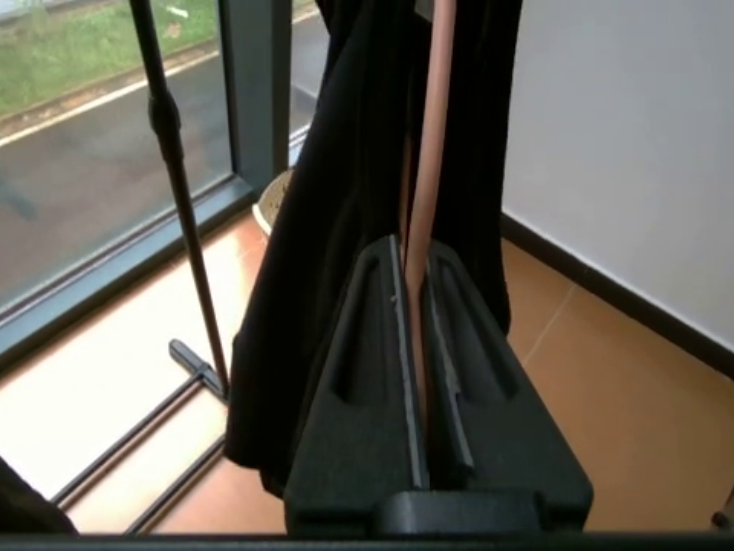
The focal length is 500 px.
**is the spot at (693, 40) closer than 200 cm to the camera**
Yes

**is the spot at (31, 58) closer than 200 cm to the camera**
Yes

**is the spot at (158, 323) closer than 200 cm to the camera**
Yes

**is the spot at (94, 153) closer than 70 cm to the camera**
No

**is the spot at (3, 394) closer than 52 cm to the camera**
No

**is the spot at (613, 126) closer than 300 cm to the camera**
Yes

